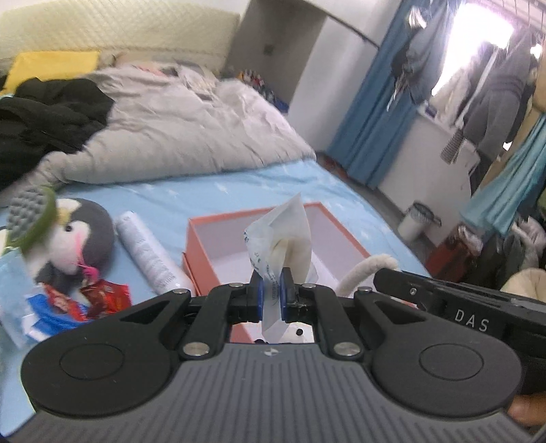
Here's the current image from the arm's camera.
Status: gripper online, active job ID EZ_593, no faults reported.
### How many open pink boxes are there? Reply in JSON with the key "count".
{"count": 1}

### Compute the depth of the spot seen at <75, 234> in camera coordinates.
roughly 31.0cm

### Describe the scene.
A black gripper reaches over a bed with a light blue sheet, holding something thin and whitish above an open box. Plush toys and other items lie to the left, with rumpled bedding behind them. Clothes hang on the right side of the room.

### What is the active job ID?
The active job ID is EZ_593.

